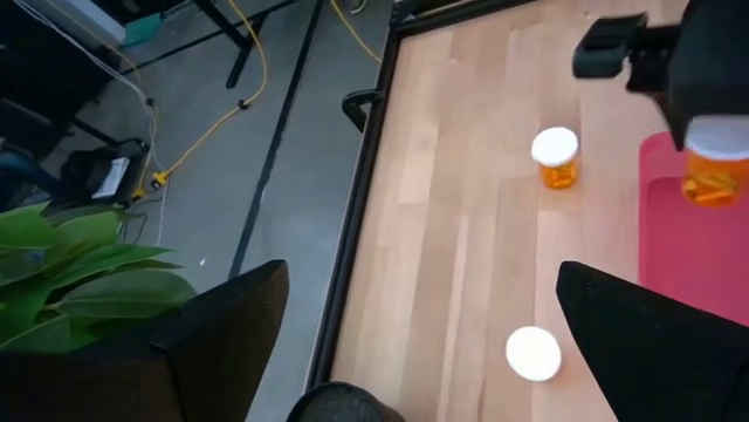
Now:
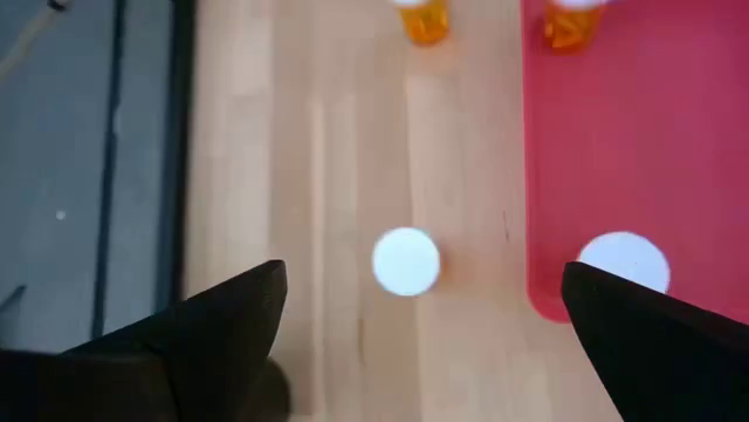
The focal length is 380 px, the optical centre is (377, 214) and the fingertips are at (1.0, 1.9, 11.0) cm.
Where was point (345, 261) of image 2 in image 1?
[473, 344]
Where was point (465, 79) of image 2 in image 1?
[588, 216]
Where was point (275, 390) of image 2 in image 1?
out of view
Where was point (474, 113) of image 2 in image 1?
[594, 244]
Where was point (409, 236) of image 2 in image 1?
[538, 333]
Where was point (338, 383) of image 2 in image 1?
out of view
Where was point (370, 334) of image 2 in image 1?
[489, 410]
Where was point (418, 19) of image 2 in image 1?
[552, 169]
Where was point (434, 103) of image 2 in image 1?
[560, 232]
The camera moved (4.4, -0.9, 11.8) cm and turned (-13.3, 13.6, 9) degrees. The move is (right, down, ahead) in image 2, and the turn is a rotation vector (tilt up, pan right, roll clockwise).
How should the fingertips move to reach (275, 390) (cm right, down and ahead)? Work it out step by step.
Match in image 1: out of view, so can't triangulate
Estimated depth ≈ 30.6 cm
Right of the camera ≈ -8.3 cm
Down from the camera ≈ 14.3 cm
Offset = (right, down, depth) - fingertips = (-8.3, 14.3, 30.6) - (1.0, 1.9, 11.0) = (-9.3, 12.4, 19.6) cm
Between the fingers? no
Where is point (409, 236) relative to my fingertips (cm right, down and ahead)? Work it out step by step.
Match in image 1: (538, 333)
Lens distortion: small, but there's too little parallax to triangulate reliably
Estimated depth ≈ 25.1 cm
Right of the camera = (x - centre x) * depth / focal length = (409 - 377) * 25.1 / 380 = 2.1 cm
Down from the camera = (y - centre y) * depth / focal length = (236 - 214) * 25.1 / 380 = 1.5 cm
Offset = (right, down, depth) - fingertips = (2.1, 1.5, 25.1) - (1.0, 1.9, 11.0) = (1.1, -0.4, 14.1) cm
Between the fingers? no
